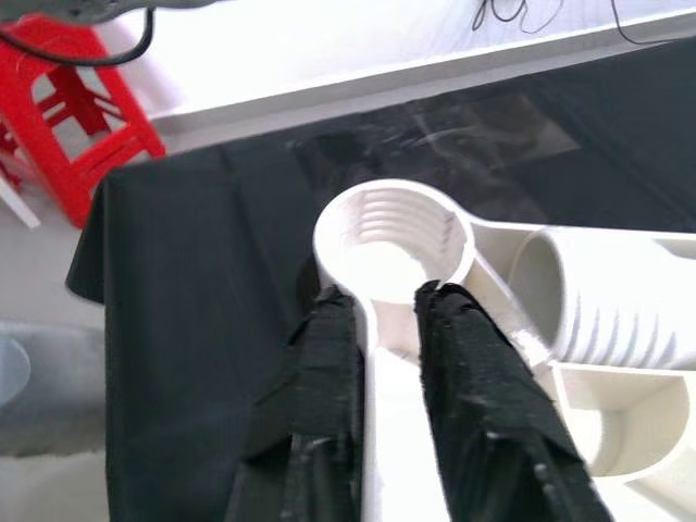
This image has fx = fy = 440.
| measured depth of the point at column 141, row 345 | 9.2 inches |
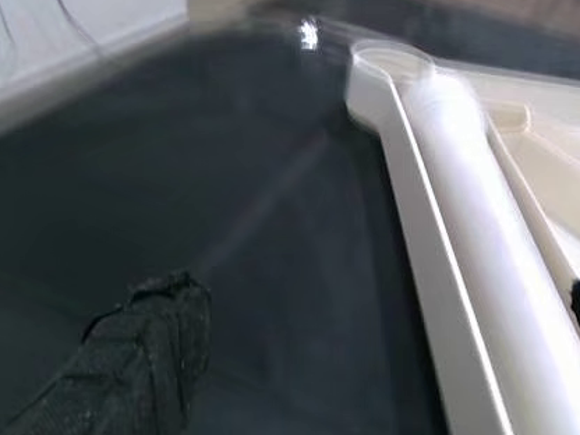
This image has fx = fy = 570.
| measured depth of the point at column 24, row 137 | 11.8 inches |
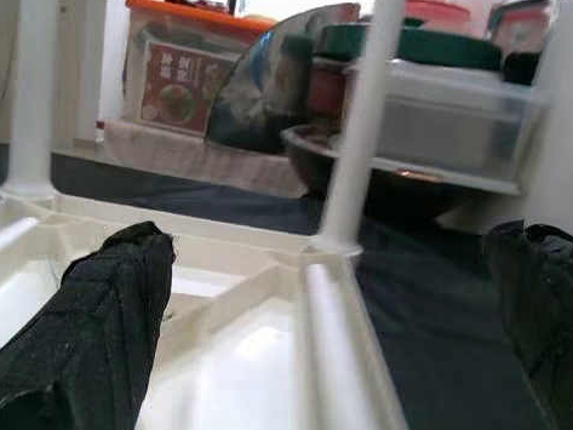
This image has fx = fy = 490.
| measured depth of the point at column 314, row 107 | 44.3 inches |
